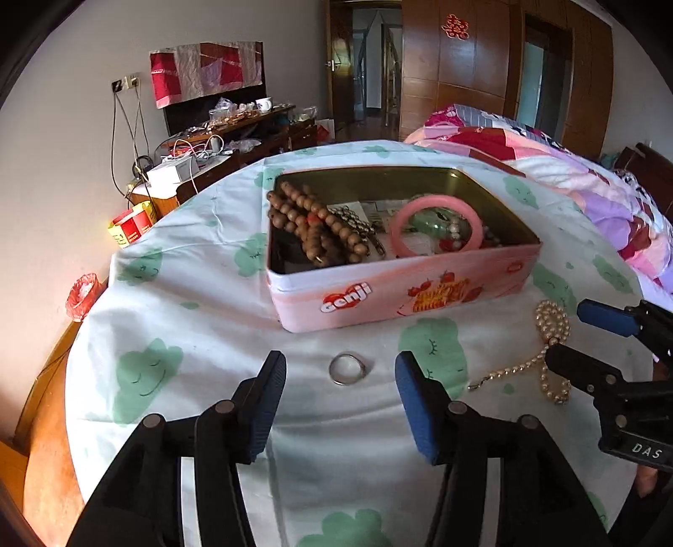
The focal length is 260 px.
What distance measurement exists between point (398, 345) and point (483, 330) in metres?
0.060

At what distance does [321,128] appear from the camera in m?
2.308

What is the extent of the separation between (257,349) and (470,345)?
5.07 inches

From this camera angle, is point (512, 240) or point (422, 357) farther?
point (512, 240)

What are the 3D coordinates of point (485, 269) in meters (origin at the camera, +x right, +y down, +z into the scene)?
(0.093, -0.013, 0.146)

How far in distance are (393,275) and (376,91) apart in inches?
203.11

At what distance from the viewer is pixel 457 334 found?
15.0 centimetres

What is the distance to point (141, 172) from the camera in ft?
2.934

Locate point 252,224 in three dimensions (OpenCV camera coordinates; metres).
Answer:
(-0.085, -0.064, 0.238)

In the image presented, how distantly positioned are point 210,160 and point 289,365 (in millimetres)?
1233

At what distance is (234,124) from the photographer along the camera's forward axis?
1040mm

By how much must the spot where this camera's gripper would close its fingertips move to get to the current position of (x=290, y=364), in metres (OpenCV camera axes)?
(-0.027, 0.007, 0.007)

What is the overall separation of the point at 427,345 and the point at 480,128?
92.1 cm

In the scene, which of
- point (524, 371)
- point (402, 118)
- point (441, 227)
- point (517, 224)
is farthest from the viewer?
point (402, 118)

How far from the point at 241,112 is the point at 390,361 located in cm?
152.7

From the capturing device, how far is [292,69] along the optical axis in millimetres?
1701

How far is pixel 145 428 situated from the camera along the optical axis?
0.183 feet

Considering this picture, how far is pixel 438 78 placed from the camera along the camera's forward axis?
193.8cm

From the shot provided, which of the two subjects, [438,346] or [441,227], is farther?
[441,227]

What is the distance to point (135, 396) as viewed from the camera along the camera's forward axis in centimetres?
10.6

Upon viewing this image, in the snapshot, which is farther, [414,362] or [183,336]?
[183,336]

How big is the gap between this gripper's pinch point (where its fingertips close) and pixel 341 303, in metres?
0.030

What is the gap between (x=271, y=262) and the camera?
5.45 inches

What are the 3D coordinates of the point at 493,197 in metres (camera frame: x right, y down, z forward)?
(0.140, -0.084, 0.194)

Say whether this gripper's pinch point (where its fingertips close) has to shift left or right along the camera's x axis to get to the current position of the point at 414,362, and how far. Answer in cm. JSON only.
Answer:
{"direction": "right", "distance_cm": 3.2}

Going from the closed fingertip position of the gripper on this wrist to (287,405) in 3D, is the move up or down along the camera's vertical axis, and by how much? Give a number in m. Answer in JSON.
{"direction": "down", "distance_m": 0.023}

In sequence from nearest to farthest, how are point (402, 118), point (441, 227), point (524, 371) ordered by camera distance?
point (524, 371) < point (441, 227) < point (402, 118)
